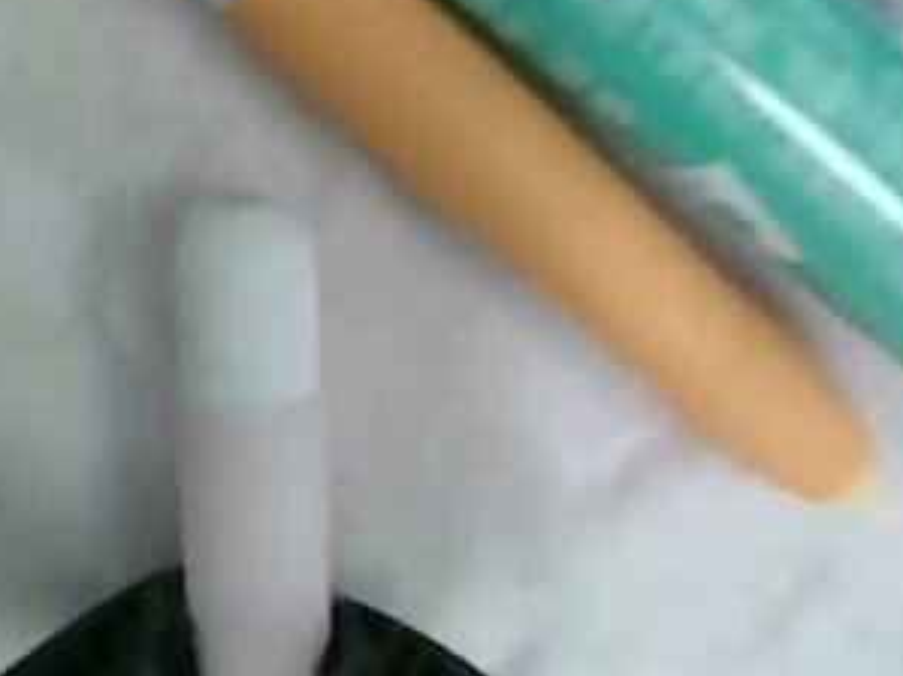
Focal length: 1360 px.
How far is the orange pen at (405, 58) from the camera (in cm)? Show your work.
Real span ≈ 1.1 cm
Edge pixels: (344, 129), (445, 13)
Span in pixels = √((445 − 344)² + (129 − 13)²) = 154 px
Depth = focal length × real span ÷ span in pixels = 1360 × 1.1 ÷ 154 = 9.7 cm
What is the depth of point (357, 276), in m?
0.12
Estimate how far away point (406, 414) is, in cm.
11.9
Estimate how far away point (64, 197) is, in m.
0.11
